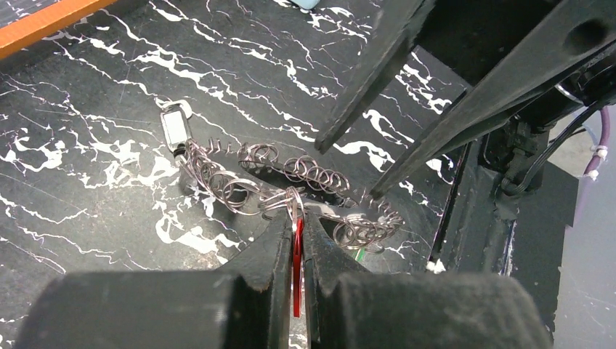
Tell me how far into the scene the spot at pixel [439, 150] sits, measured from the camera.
13 cm

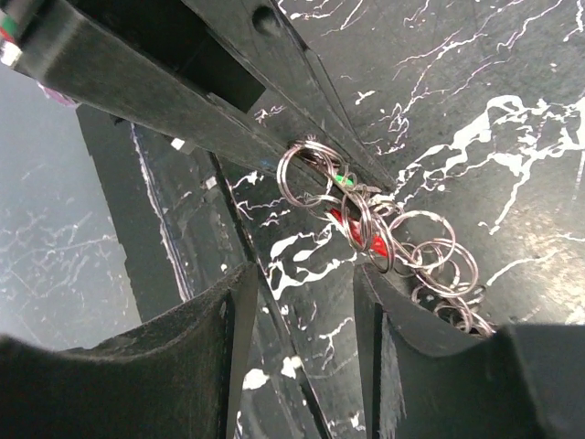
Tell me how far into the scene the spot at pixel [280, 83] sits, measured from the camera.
13 cm

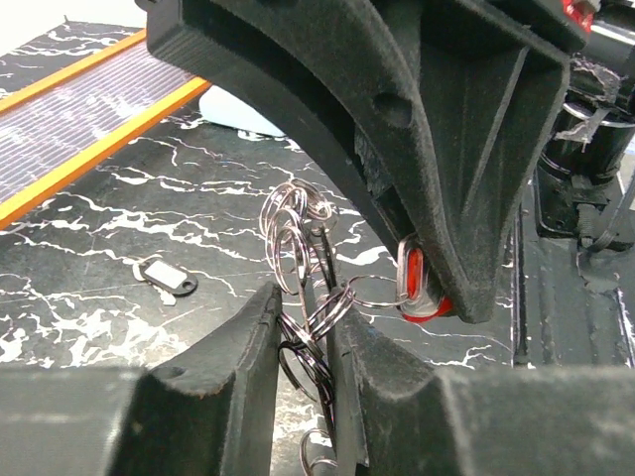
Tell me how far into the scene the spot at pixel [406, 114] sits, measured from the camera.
9 cm

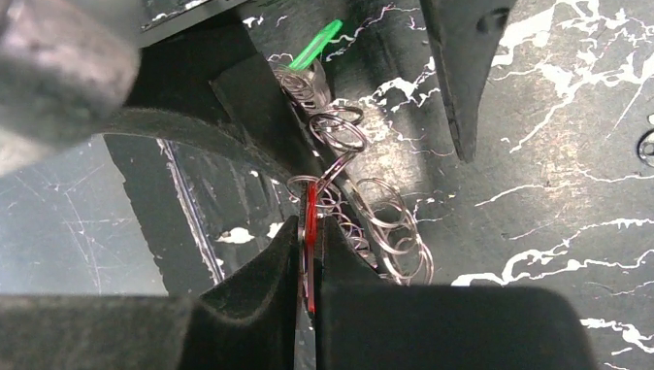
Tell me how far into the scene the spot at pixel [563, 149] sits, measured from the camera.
24 cm

